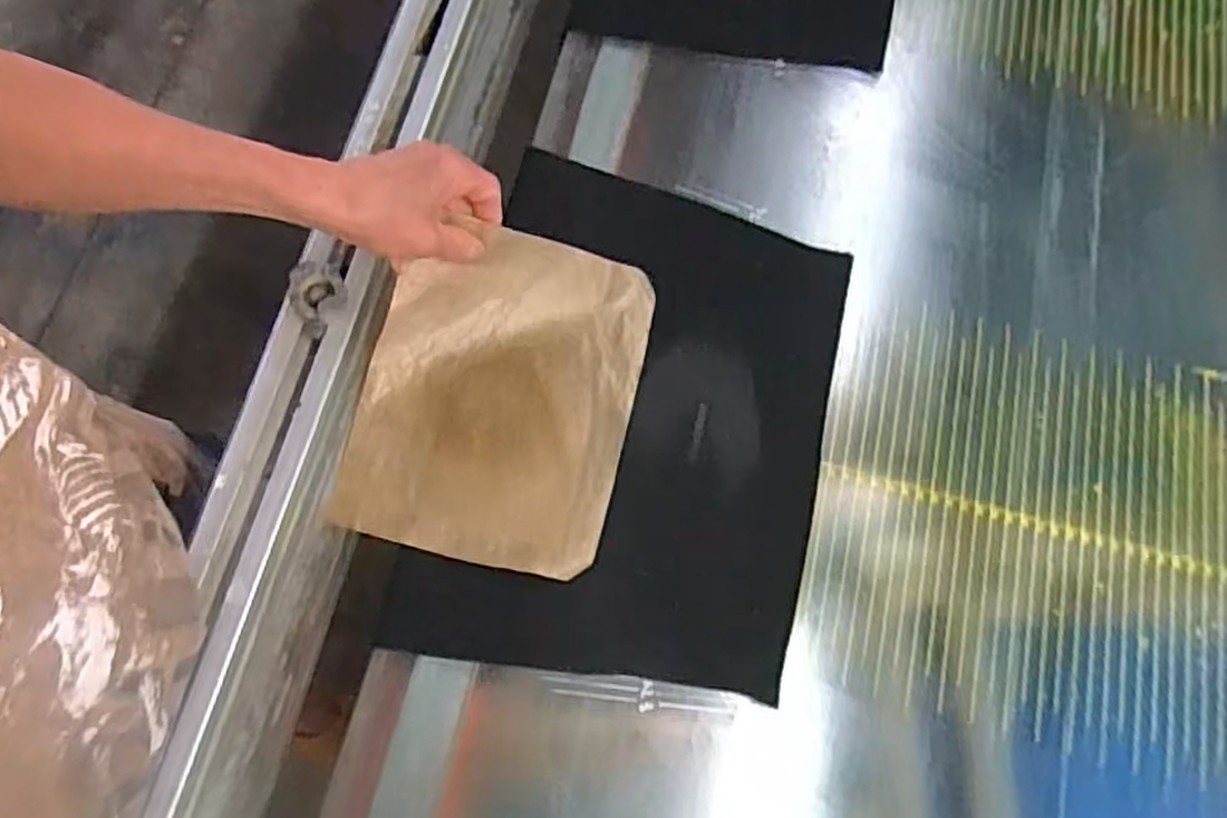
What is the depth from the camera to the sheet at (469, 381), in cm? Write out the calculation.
Edge pixels: (543, 237), (452, 559)
Actual span across the line of sight ≈ 22.8 cm
Apparent span = √((543 − 452)² + (559 − 237)²) = 335 px
Focal length ≈ 820 px
Distance from the camera = focal length × actual span ÷ apparent span = 820 × 22.8 ÷ 335 = 55.8 cm
